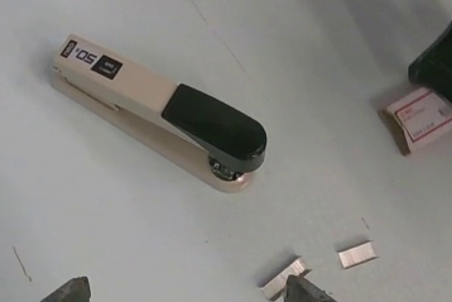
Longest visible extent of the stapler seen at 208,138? Approx. 14.4 cm
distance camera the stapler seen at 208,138 Approx. 28.1 cm
